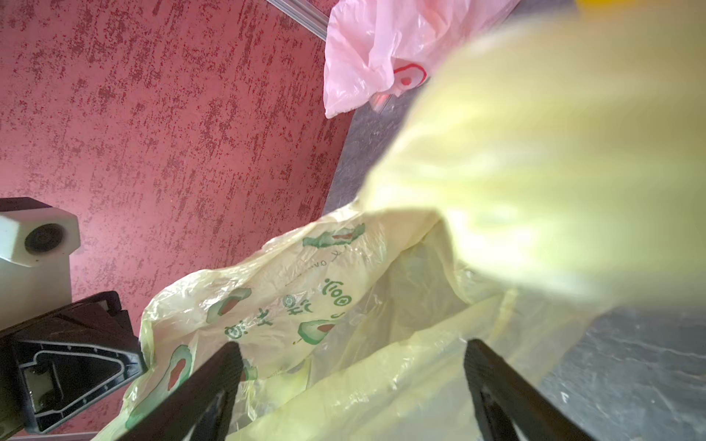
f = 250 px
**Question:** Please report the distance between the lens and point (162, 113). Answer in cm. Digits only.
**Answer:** 51.3

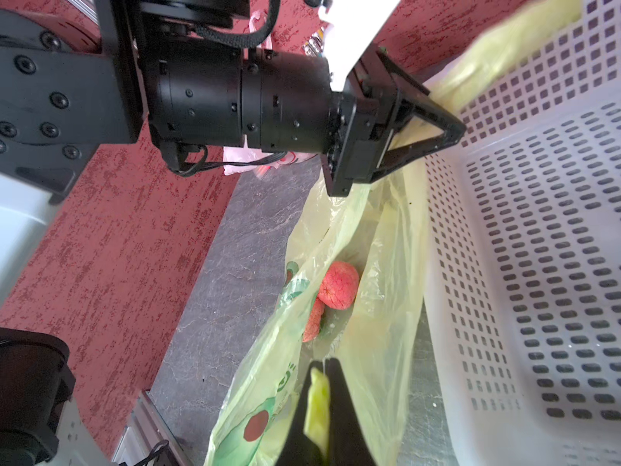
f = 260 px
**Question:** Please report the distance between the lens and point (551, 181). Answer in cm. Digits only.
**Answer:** 26.6

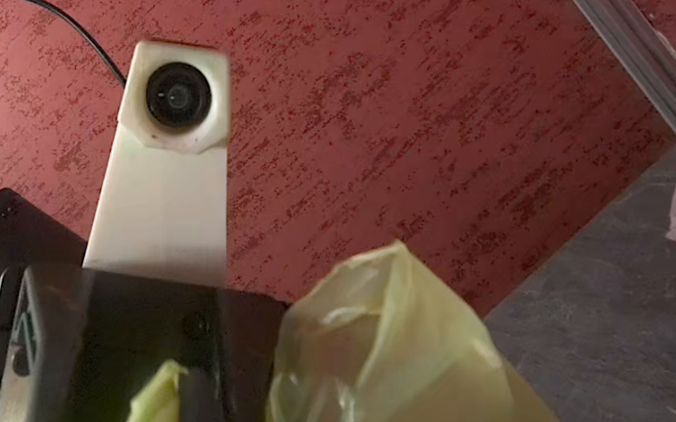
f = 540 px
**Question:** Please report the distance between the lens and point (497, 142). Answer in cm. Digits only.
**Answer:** 76.6

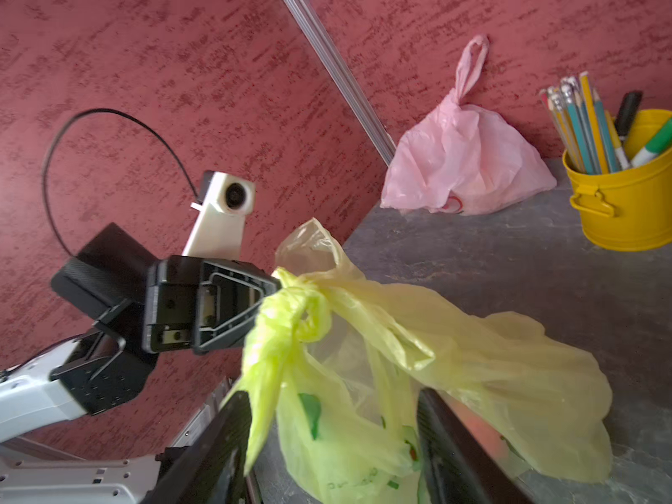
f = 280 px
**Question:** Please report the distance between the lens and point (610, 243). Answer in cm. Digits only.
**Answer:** 35.2

